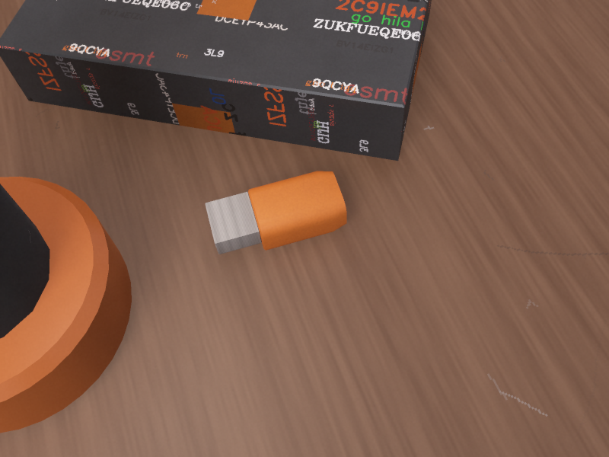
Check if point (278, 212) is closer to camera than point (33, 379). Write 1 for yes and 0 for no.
0
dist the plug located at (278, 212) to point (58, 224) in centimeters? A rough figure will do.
About 8 cm
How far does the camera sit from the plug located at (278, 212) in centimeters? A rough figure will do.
About 24 cm
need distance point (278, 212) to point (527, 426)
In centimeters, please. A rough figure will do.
About 12 cm
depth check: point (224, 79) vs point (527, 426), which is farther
Point (224, 79)
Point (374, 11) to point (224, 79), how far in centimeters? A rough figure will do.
About 7 cm
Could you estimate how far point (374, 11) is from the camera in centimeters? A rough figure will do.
About 27 cm
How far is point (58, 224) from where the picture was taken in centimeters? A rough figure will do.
About 22 cm
